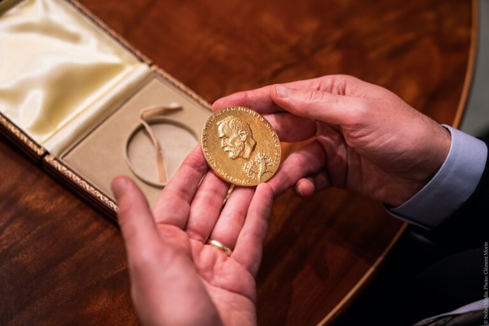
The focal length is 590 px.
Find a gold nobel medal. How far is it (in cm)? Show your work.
Pixel: (240, 146)
Edges: (211, 115), (270, 177)
Size in pixels = sqrt((270 - 211)**2 + (177 - 115)**2) = 86 px
Physical size ~ 6.7 cm
Distance from the camera = focal length * physical size / size in pixels = 590 * 6.7 / 86 = 46.0 cm
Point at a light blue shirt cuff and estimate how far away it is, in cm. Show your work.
Pixel: (447, 183)
Edges: (414, 223), (481, 140)
Size in pixels = sqrt((481 - 414)**2 + (223 - 140)**2) = 107 px
Physical size ~ 8.5 cm
Distance from the camera = focal length * physical size / size in pixels = 590 * 8.5 / 107 = 46.9 cm
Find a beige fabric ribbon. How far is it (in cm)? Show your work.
Pixel: (154, 139)
Edges: (156, 105), (160, 183)
Size in pixels = sqrt((160 - 156)**2 + (183 - 105)**2) = 78 px
Physical size ~ 6.5 cm
Distance from the camera = focal length * physical size / size in pixels = 590 * 6.5 / 78 = 49.2 cm
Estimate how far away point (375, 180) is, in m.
0.501
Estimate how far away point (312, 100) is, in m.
0.457
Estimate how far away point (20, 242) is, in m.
0.438
